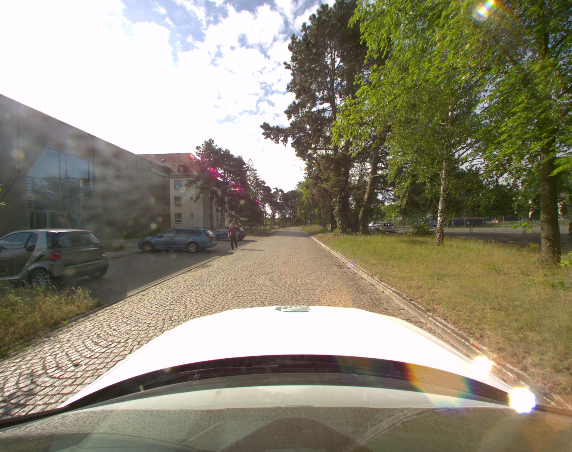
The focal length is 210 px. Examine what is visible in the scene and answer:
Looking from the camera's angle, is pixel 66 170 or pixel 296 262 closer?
pixel 296 262

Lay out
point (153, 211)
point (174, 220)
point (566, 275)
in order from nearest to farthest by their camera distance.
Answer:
point (566, 275)
point (153, 211)
point (174, 220)

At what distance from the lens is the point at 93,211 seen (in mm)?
20061

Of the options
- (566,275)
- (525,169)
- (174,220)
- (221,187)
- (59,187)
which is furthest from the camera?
(174,220)

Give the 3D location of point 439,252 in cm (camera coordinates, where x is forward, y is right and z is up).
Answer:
(787, 550, -102)

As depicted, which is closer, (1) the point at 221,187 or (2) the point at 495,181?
(2) the point at 495,181

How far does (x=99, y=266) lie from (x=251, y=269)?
15.0 feet

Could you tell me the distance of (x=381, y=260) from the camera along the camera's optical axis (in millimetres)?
7064

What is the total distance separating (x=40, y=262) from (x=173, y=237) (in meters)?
7.27

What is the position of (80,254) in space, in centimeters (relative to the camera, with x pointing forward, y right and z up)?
(593, -580, -82)

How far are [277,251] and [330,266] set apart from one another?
464cm

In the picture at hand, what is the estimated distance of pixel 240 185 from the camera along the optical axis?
41.2 meters

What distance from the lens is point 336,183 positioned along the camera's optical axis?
54.2ft

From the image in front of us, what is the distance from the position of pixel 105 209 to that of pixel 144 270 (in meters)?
19.2

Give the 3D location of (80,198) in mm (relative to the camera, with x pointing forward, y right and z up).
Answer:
(12092, -11830, 1435)

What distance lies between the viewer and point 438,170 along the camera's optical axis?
34.2ft

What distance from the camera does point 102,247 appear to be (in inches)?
264

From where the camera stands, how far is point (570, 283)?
3920mm

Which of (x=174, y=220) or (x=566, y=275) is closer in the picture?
(x=566, y=275)

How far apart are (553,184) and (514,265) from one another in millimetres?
2066

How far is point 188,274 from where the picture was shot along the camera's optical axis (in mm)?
7378

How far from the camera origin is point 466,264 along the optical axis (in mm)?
5785

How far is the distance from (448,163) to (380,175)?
33.1 ft
